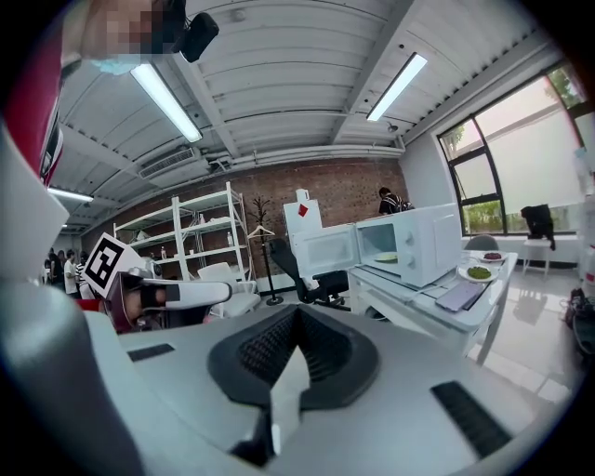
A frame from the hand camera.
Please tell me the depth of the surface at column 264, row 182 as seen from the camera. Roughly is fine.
Depth: 2.4 meters.

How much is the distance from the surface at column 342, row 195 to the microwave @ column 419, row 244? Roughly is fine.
Roughly 2.4 meters in a straight line.

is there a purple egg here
no

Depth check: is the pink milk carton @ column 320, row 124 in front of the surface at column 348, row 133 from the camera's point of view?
I don't see the pink milk carton anywhere in the frame.

